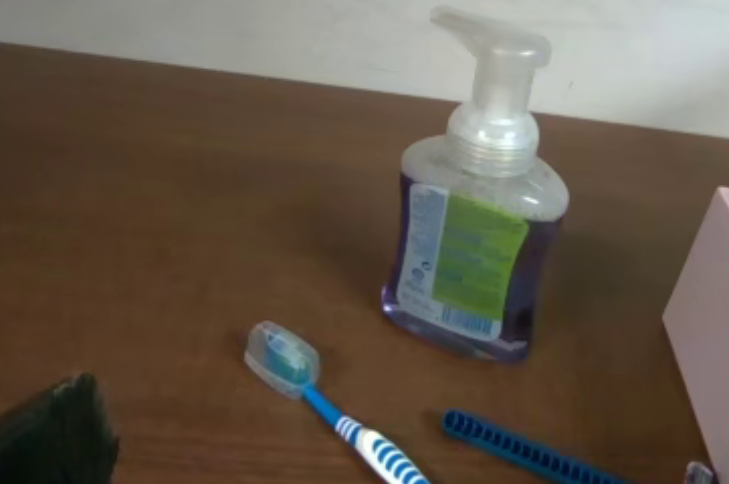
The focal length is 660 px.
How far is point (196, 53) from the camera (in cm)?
61.5
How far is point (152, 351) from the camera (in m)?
0.315
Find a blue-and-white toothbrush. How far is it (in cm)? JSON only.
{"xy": [283, 364], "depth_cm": 29.9}
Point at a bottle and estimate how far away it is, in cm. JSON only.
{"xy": [485, 196], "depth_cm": 29.1}
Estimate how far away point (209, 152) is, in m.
0.487
